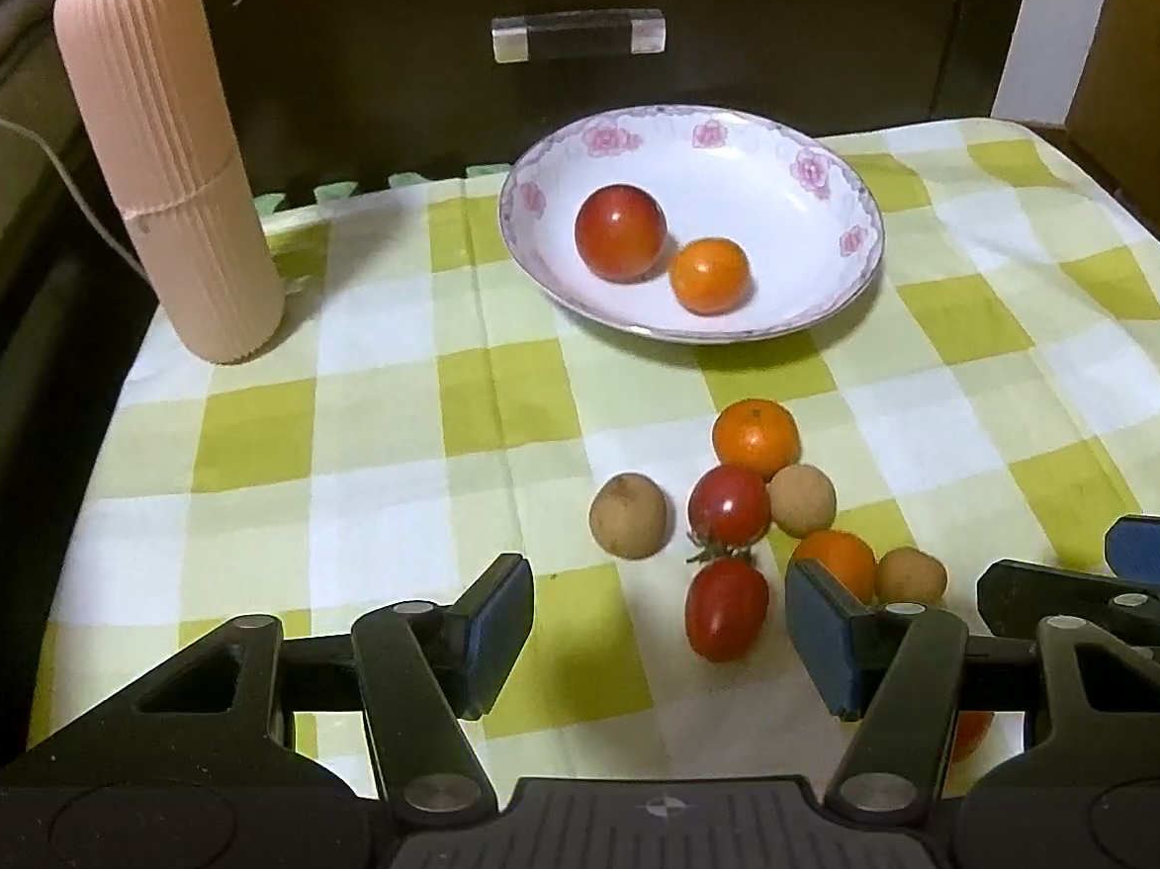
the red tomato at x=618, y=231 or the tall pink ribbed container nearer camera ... tall pink ribbed container
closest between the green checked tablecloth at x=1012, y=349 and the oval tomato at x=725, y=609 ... oval tomato
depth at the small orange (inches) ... 12.6
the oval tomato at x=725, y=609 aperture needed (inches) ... 1.1
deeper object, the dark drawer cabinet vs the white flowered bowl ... white flowered bowl
